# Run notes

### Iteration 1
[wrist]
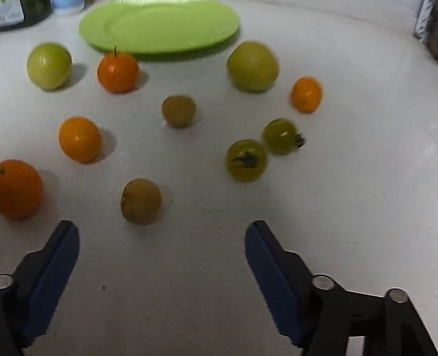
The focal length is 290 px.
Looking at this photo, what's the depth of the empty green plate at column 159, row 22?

Looks like 14.0 inches.

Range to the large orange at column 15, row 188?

The camera is 5.8 inches from the large orange at column 15, row 188.

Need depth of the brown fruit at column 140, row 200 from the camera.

The camera is 6.4 inches from the brown fruit at column 140, row 200.

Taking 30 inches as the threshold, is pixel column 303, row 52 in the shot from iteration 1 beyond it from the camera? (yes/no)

No


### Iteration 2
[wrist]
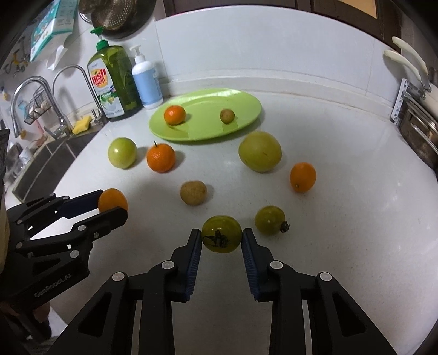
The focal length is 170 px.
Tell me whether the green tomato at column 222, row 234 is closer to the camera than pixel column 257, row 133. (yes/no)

Yes

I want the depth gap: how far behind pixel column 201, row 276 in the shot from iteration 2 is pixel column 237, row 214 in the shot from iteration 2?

It's 1.5 inches farther away.

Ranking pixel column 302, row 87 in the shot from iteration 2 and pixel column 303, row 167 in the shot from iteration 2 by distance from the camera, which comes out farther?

Pixel column 302, row 87 in the shot from iteration 2 is more distant.

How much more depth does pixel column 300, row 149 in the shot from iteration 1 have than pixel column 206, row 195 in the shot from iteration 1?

Looks like 1.5 inches.

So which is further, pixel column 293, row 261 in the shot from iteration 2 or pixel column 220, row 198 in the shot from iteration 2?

pixel column 220, row 198 in the shot from iteration 2

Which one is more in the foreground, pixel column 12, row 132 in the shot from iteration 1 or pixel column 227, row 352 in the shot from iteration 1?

Pixel column 227, row 352 in the shot from iteration 1.

